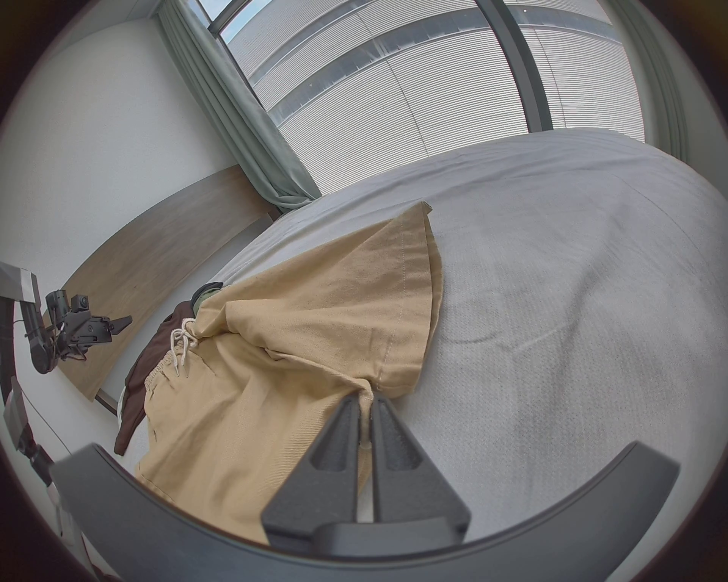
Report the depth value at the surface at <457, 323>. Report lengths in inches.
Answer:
4.9 in
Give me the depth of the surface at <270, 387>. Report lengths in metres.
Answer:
0.131 m
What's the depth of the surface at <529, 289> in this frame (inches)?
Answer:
4.4 in
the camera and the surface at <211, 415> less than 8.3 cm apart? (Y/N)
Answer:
N
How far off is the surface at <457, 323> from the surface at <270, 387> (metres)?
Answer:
0.143 m
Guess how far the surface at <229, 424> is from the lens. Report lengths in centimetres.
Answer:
11.9 cm
